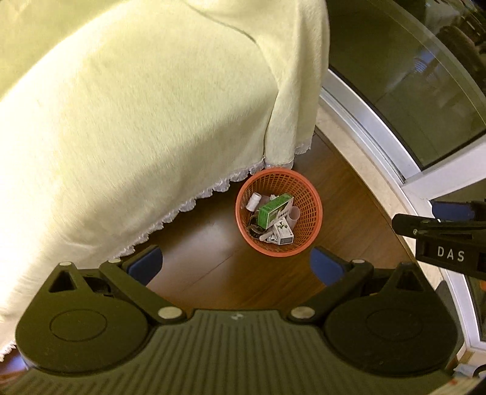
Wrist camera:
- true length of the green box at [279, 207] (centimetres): 12.3
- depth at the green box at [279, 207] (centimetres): 58.8
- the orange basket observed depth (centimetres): 58.7
